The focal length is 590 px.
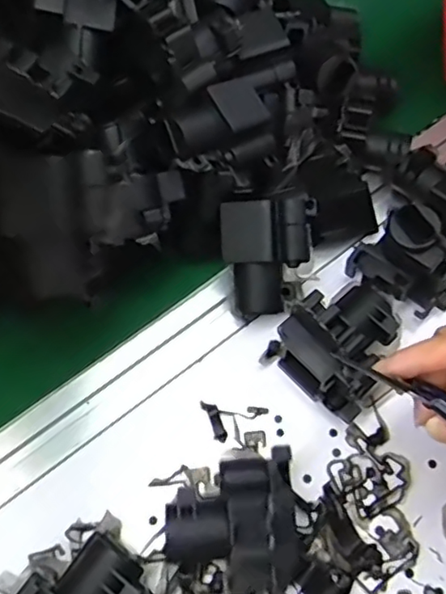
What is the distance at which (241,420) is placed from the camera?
0.373m

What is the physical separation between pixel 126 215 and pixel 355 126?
0.178 meters

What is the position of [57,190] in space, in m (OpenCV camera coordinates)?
(-0.079, -0.051, 0.280)

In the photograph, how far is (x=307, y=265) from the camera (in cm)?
37.4

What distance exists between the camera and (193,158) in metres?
0.351

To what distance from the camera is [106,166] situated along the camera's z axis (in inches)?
11.42

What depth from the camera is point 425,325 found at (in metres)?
0.399

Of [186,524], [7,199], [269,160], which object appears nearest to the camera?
[7,199]

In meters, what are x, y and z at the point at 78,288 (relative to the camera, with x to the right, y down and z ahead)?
(-0.076, -0.005, 0.311)

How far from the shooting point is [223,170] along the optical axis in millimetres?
360

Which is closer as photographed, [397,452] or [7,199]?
[7,199]

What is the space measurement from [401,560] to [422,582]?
15mm

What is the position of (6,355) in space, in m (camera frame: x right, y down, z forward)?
(-0.147, 0.039, 0.402)

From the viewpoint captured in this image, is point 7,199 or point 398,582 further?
point 398,582

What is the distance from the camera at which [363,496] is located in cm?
35.2

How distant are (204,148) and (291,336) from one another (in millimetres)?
126

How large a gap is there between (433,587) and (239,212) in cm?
23.8

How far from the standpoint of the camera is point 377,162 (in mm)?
429

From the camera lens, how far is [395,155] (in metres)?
0.420

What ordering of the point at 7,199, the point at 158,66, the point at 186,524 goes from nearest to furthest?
the point at 7,199
the point at 186,524
the point at 158,66

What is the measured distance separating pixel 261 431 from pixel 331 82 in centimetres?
23.4

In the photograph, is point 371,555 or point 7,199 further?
point 371,555

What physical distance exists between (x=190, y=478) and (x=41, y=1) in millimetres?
297
